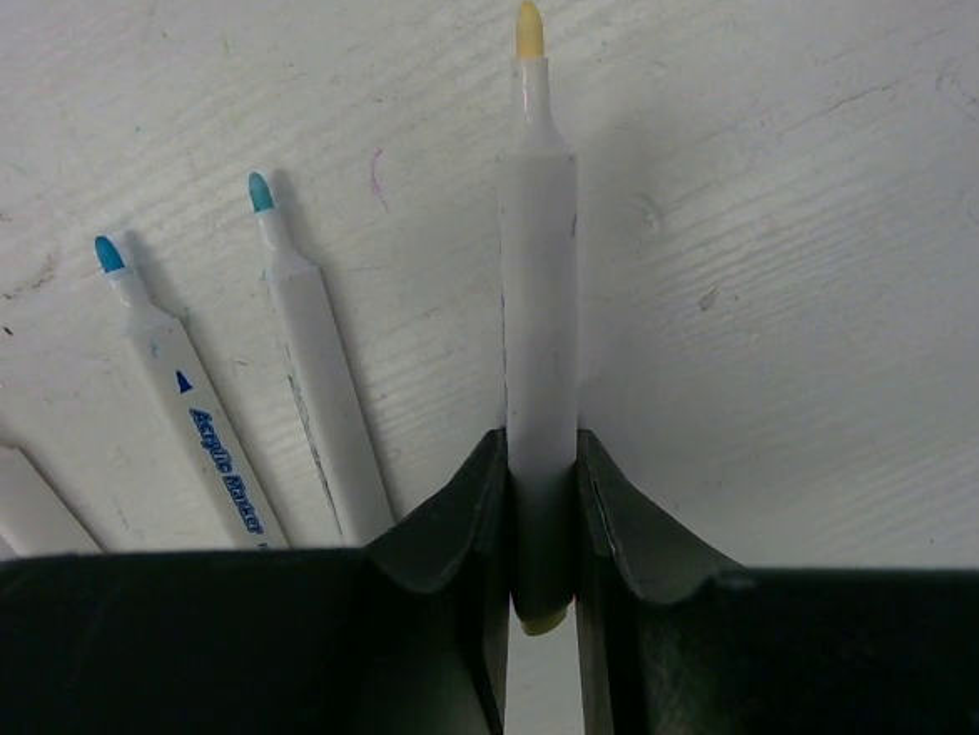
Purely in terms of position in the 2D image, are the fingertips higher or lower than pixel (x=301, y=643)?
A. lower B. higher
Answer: B
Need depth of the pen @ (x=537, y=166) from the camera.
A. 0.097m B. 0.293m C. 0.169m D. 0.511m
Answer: A
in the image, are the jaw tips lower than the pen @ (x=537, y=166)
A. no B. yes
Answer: B
